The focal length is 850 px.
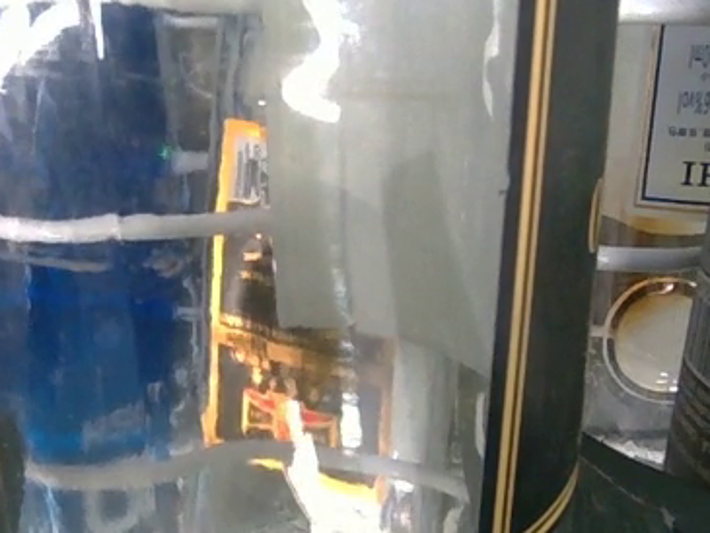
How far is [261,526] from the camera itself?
0.099 meters

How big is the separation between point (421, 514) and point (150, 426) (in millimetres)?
33

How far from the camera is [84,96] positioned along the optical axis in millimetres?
83

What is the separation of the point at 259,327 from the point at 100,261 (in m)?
0.019

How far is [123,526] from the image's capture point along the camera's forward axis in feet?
0.311

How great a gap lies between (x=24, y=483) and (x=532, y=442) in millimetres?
58

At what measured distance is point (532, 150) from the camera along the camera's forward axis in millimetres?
87

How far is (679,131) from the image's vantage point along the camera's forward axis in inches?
6.67

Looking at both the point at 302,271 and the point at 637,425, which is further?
the point at 637,425

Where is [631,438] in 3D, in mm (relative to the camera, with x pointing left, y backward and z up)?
(-77, -246, -49)

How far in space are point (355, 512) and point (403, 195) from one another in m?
0.038

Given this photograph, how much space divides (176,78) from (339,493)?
0.050 m

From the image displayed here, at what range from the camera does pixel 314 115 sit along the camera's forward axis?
0.283 feet

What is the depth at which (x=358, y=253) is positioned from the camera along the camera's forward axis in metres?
0.090

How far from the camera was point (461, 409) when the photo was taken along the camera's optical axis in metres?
0.095

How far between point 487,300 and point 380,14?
0.031 metres

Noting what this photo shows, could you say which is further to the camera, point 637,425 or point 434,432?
point 637,425

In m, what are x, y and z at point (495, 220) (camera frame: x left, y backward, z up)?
(-0.014, -0.089, 0.005)

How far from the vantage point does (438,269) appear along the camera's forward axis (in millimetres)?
91

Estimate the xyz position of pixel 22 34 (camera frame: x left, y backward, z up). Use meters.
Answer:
(0.033, -0.081, 0.023)
